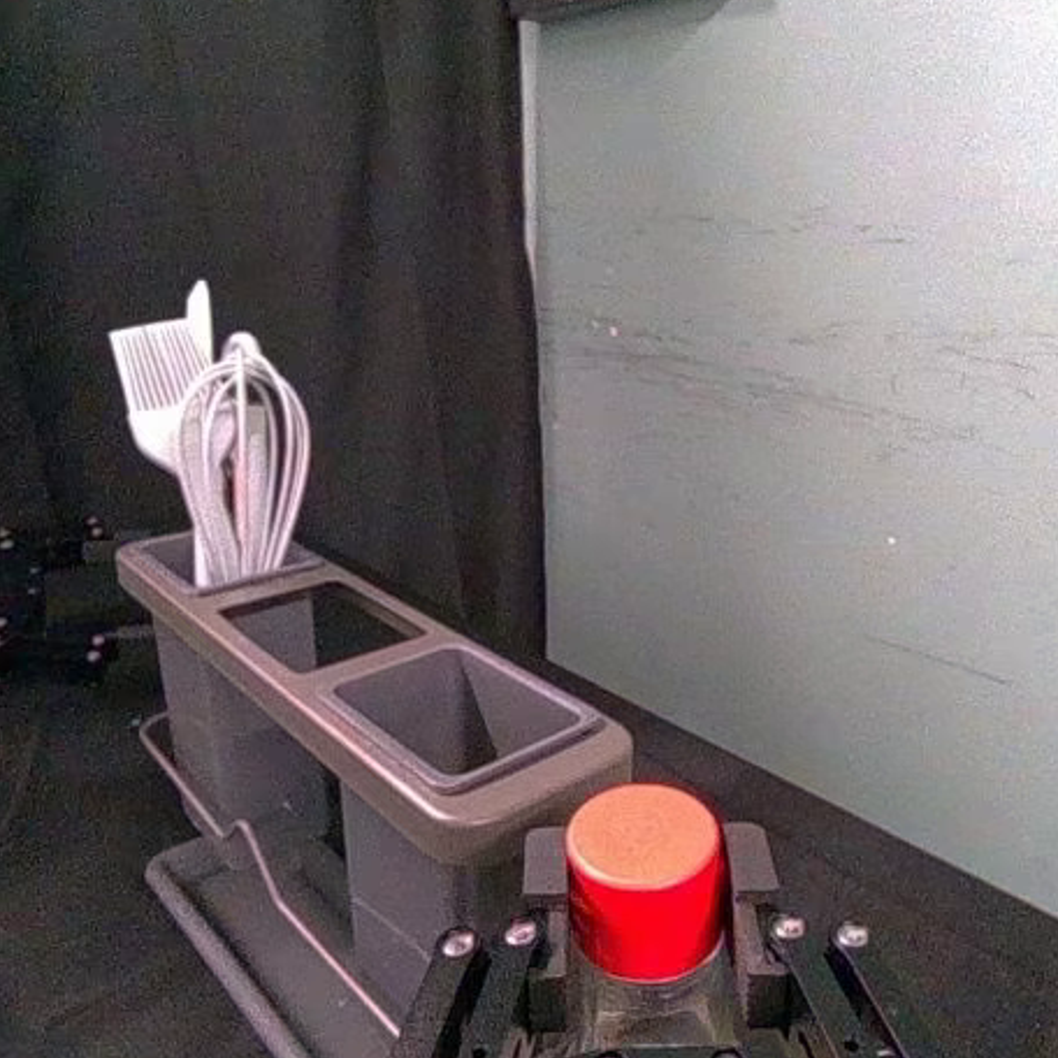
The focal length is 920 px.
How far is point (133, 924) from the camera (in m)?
0.384
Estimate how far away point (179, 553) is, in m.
0.365
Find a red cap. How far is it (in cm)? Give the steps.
Position in the image: (664, 899)
Edges: (645, 785), (645, 977)
Apparent span = 977 - 785 = 192 px
Actual span ~ 2.9 cm
Distance from the camera = focal length * actual span / apparent span = 920 * 2.9 / 192 = 13.9 cm
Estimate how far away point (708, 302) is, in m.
0.812
